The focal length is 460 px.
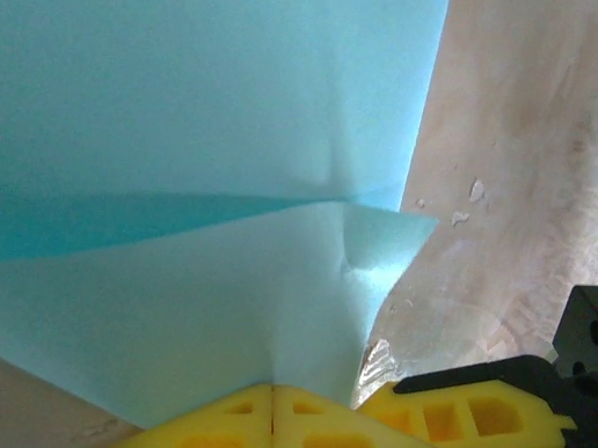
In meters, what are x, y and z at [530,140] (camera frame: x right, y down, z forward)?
(0.075, -0.027, 0.155)

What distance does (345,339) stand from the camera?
10.8 cm

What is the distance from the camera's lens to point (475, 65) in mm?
113

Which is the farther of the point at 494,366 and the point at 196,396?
the point at 494,366

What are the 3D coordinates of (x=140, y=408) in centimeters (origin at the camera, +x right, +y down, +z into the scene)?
(-2.5, 2.9, 6.9)

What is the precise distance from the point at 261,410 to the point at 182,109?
0.169ft

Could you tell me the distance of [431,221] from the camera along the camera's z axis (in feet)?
0.40

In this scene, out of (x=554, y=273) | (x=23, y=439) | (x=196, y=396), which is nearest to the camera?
(x=23, y=439)

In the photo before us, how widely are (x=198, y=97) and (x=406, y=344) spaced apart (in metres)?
0.10

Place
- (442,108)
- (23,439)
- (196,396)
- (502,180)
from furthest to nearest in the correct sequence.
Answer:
(502,180)
(442,108)
(196,396)
(23,439)

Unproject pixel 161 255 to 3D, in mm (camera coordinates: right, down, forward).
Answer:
(-20, 4, 64)

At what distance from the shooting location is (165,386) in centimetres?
7.1

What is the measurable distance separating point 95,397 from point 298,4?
0.213 ft

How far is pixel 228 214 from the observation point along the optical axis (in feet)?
0.23

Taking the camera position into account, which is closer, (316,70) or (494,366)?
(316,70)

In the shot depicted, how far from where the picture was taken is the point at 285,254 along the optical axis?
83 mm

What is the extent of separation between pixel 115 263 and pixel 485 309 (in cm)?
15.5

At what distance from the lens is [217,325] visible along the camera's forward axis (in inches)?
2.98

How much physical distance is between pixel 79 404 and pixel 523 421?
0.09m

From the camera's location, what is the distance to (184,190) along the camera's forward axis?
0.06m

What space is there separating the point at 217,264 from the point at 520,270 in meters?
0.16

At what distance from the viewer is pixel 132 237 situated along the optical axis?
6.0cm

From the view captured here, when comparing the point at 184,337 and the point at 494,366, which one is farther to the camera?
the point at 494,366
